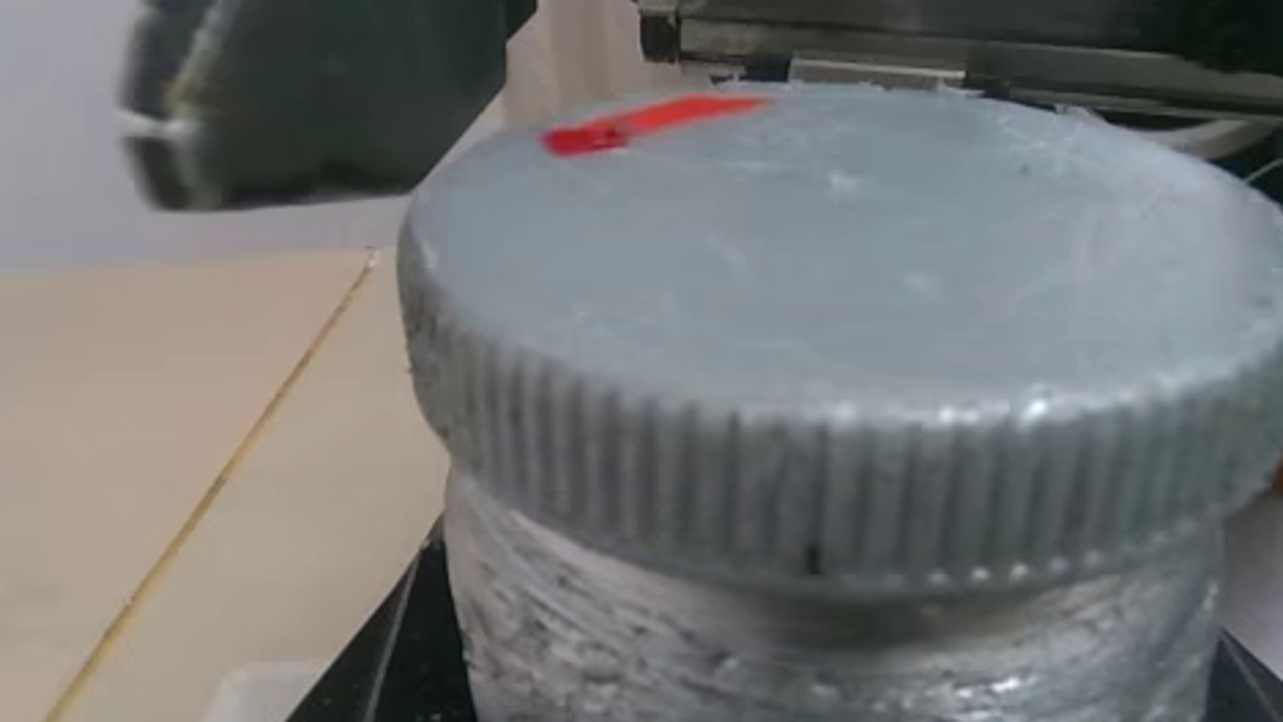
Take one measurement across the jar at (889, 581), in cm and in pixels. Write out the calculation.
Physical size: about 4.2 cm
Endpoints: (454, 588), (1215, 576)
Size in pixels = sqrt((1215 - 454)^2 + (588 - 576)^2) = 761 px
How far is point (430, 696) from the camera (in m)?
0.067
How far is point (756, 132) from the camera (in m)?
0.067
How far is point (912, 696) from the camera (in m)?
0.053
